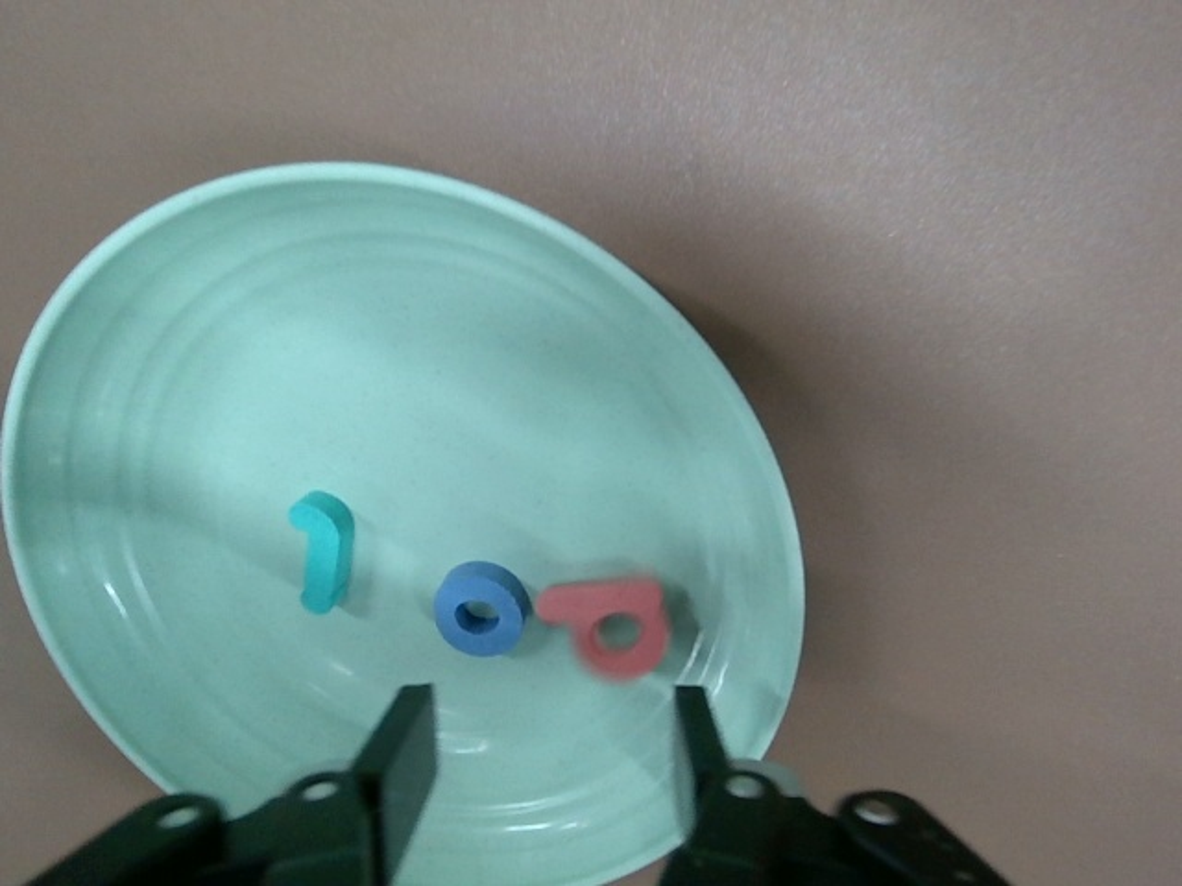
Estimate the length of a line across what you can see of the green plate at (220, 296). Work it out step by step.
Physical size: about 19.1 cm
Edges: (19, 365), (793, 681)
Apparent size = sqrt((793 - 19)^2 + (681 - 365)^2) = 836 px
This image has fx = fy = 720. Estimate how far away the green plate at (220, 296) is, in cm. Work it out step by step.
Distance from the camera = focal length * physical size / apparent size = 720 * 19.1 / 836 = 16.4 cm
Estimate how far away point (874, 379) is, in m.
0.165
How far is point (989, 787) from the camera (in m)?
0.196
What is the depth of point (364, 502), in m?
0.190
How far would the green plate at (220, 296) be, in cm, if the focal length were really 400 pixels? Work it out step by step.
Distance from the camera = focal length * physical size / apparent size = 400 * 19.1 / 836 = 9.1 cm
